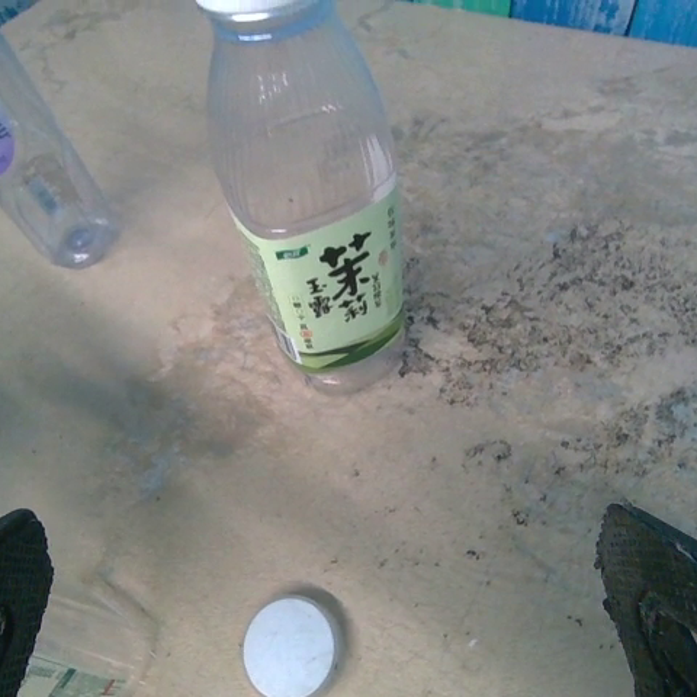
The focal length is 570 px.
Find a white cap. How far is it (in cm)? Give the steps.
Location: (292, 642)
Edges: (244, 646), (340, 646)
Apparent size = 340 - 244 = 96 px
Actual size: about 3.8 cm
Distance = focal length * actual size / apparent size = 570 * 3.8 / 96 = 22.6 cm
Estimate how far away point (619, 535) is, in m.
0.089
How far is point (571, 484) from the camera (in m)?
0.248
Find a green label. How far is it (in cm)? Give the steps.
Location: (331, 283)
Edges: (264, 299), (401, 272)
Apparent size = sqrt((401 - 264)^2 + (299 - 272)^2) = 140 px
Actual size: about 5.8 cm
Distance = focal length * actual size / apparent size = 570 * 5.8 / 140 = 23.6 cm
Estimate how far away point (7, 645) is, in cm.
8.4
